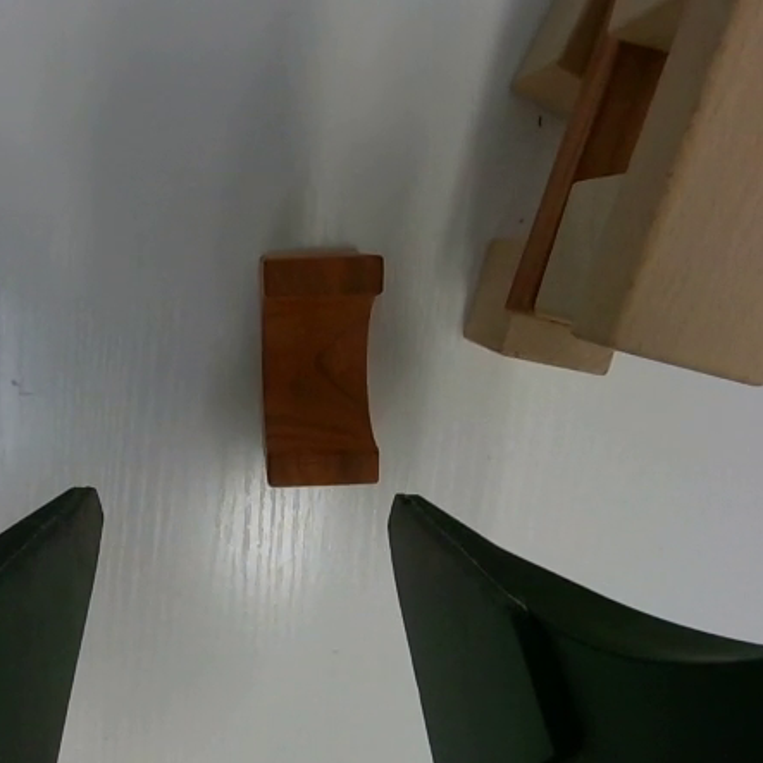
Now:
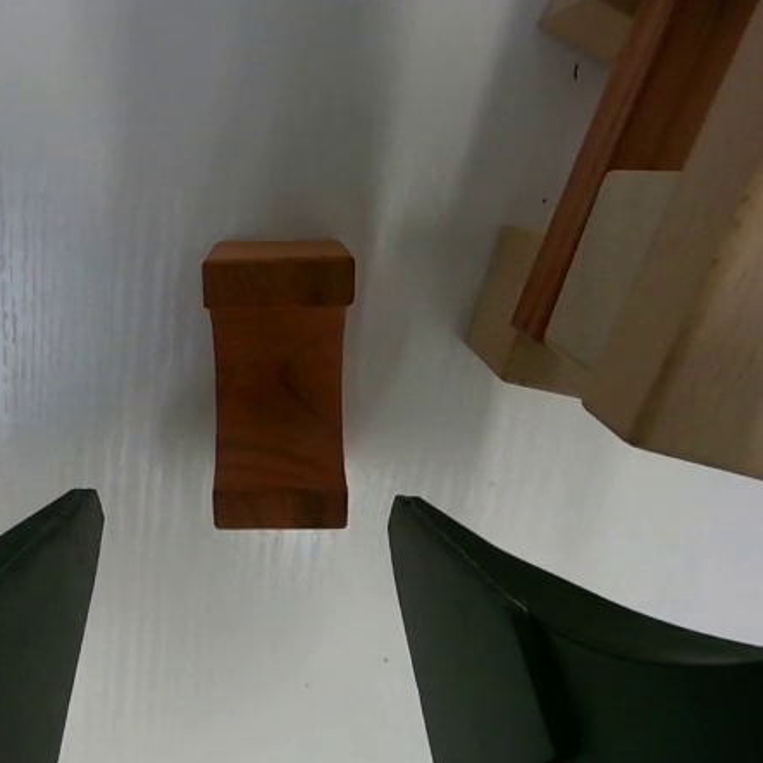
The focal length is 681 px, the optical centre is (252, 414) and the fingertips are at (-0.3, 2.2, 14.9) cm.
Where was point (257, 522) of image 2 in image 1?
[304, 480]
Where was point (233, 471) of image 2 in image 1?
[280, 439]
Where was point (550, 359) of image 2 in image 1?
[539, 331]
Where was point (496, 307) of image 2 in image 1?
[490, 301]
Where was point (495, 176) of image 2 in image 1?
[482, 201]
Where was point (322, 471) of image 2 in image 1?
[356, 437]
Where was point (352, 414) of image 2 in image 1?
[375, 397]
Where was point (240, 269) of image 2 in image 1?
[293, 264]
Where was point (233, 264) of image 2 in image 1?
[287, 260]
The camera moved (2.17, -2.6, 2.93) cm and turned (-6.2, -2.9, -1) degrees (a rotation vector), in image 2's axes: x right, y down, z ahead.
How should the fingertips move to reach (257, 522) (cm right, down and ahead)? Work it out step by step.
In image 1: (304, 480)
Lens distortion: small
Without the rotation = (304, 480) rotated by (6.2, 2.9, 1) degrees = (338, 407)
Shift in y = 407 - 522 = -115 px
Pixels from centre = 407 - 414 = -7 px
Depth = (focal length * move down - pixels from centre * move ahead) / shift = (681 * (-2.6) - (-7) * 2.93) / (-115) = (-1770.6 - (-20.51)) / (-115) = -1750.09 / (-115) = 15.2 cm
Right of the camera = (x - centre x) * depth / focal length = (257 - 252) * 15.2 / 681 = 0.1 cm
Down from the camera = (y - centre y) * depth / focal length = (522 - 414) * 15.2 / 681 = 2.4 cm
From the fingertips = (right, down, depth) - fingertips = (0.1, 2.4, 15.2) - (-0.3, 2.2, 14.9) = (0.4, 0.2, 0.3) cm
Between the fingers? yes
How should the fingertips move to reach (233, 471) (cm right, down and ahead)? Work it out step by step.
In image 1: (280, 439)
Lens distortion: small
Without the rotation = (280, 439) rotated by (6.2, 2.9, 1) degrees = (315, 366)
Shift in y = 366 - 471 = -105 px
Pixels from centre = 366 - 414 = -48 px
Depth = (focal length * move down - pixels from centre * move ahead) / shift = (681 * (-2.6) - (-48) * 2.93) / (-105) = (-1770.6 - (-140.64)) / (-105) = -1629.96 / (-105) = 15.5 cm
Right of the camera = (x - centre x) * depth / focal length = (233 - 252) * 15.5 / 681 = -0.4 cm
Down from the camera = (y - centre y) * depth / focal length = (471 - 414) * 15.5 / 681 = 1.3 cm
From the fingertips = (right, down, depth) - fingertips = (-0.4, 1.3, 15.5) - (-0.3, 2.2, 14.9) = (-0.1, -0.9, 0.6) cm
Between the fingers? maybe
